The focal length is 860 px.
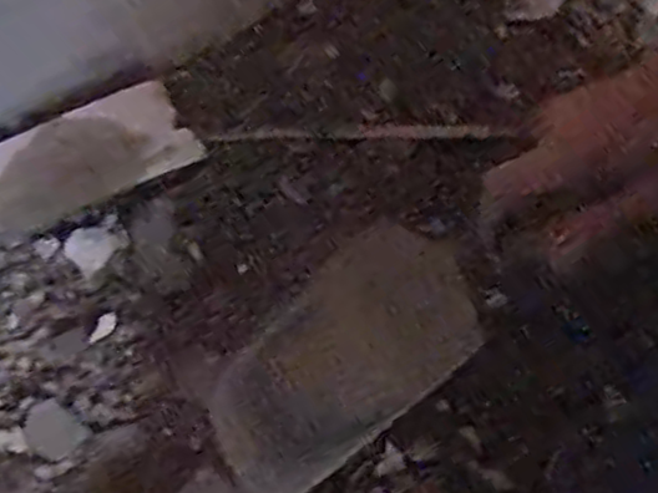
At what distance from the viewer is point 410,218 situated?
0.565 metres

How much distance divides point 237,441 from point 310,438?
1.63 inches

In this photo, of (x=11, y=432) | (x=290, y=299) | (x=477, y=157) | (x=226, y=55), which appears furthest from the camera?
(x=226, y=55)

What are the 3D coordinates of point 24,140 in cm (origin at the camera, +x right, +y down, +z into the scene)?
(-20.0, -7.0, 56.4)

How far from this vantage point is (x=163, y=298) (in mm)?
543

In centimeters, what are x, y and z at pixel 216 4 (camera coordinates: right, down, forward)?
(-8.6, -18.4, 65.4)

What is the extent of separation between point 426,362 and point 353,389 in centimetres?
4.6

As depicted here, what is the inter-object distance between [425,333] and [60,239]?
242 millimetres

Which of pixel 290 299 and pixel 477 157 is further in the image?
pixel 477 157

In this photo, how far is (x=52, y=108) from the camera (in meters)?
0.633

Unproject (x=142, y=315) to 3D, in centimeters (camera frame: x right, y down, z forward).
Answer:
(-11.6, 4.3, 53.6)

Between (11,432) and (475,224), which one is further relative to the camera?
(475,224)

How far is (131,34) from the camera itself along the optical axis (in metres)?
0.640

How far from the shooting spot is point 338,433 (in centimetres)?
48.8

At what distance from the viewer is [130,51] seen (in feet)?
2.129

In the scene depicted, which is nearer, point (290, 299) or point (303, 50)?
point (290, 299)

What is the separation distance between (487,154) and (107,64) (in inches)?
11.37

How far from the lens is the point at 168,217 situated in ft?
1.846

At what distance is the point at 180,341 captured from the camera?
0.526 metres

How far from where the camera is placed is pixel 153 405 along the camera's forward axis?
503 mm

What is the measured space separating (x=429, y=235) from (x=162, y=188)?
0.177 meters

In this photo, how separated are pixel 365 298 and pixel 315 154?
111mm

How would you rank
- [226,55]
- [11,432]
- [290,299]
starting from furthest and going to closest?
[226,55] > [290,299] > [11,432]
